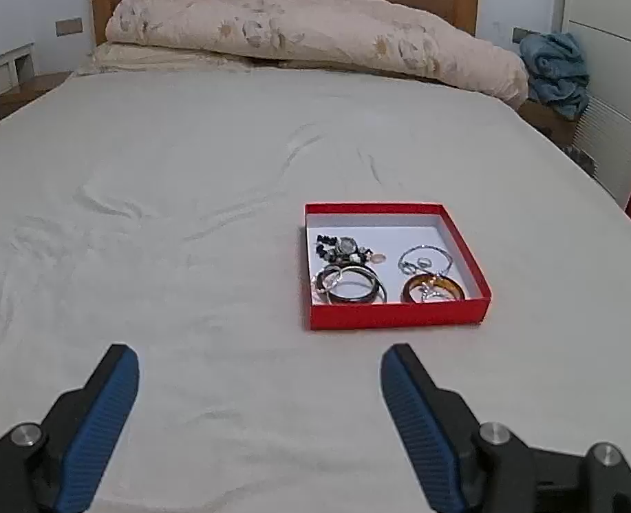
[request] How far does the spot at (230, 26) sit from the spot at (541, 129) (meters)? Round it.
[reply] 1.4
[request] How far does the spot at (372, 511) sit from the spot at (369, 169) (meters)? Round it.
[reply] 0.6
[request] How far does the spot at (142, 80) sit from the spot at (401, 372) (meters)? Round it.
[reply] 1.5
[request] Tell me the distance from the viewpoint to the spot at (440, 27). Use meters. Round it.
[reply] 1.4
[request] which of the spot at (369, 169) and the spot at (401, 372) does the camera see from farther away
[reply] spot at (369, 169)
